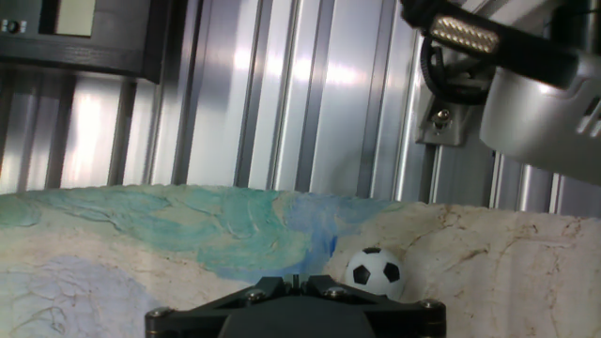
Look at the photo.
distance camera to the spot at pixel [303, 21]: 27 centimeters.
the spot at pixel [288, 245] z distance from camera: 27 centimeters.
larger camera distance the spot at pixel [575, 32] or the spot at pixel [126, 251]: The spot at pixel [126, 251].
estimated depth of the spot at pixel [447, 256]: 27 centimeters.
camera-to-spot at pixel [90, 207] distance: 27 centimeters.
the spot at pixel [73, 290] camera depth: 27 centimeters.
